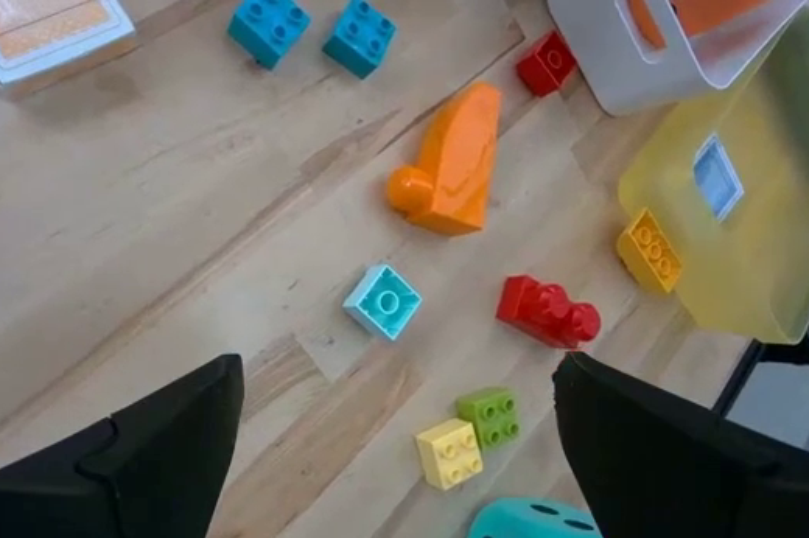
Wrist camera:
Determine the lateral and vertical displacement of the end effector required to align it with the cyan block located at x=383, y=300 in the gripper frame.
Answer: The sideways and vertical offset from the gripper's axis to the cyan block located at x=383, y=300 is 0.008 meters to the right and 0.055 meters down.
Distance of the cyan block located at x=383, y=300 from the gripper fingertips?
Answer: The straight-line distance between the gripper tips and the cyan block located at x=383, y=300 is 0.187 meters.
